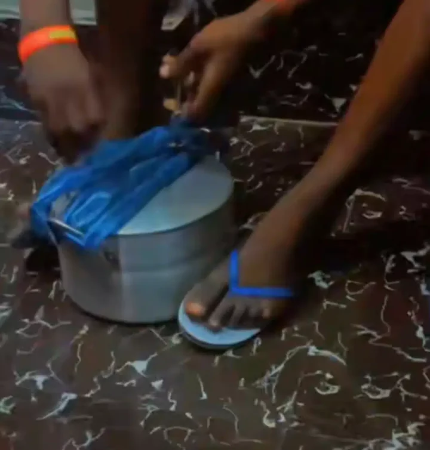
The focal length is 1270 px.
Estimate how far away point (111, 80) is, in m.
1.655
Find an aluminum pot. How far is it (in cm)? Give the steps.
Pixel: (155, 251)
Edges: (82, 308), (233, 188)
Span in the image = √((233 − 82)² + (308 − 188)²) = 193 px
Real span ≈ 23.5 cm
Depth = focal length × real span ÷ span in the image = 1270 × 23.5 ÷ 193 = 154.6 cm
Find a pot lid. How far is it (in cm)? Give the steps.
Pixel: (184, 200)
Edges: (119, 235), (229, 173)
Span in the image = √((229 − 119)² + (235 − 173)²) = 126 px
Real span ≈ 15.4 cm
Depth = focal length × real span ÷ span in the image = 1270 × 15.4 ÷ 126 = 155.2 cm
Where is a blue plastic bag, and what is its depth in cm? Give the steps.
Pixel: (116, 182)
Edges: (34, 231), (204, 132)
Span in the image = √((204 − 34)² + (231 − 132)²) = 197 px
Real span ≈ 24.0 cm
Depth = focal length × real span ÷ span in the image = 1270 × 24.0 ÷ 197 = 154.7 cm
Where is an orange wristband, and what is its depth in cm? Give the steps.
Pixel: (45, 40)
Edges: (18, 49), (73, 30)
Span in the image = √((73 − 18)² + (49 − 30)²) = 58 px
Real span ≈ 6.7 cm
Depth = focal length × real span ÷ span in the image = 1270 × 6.7 ÷ 58 = 146.7 cm
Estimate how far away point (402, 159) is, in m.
1.916
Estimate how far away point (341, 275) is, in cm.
167.3
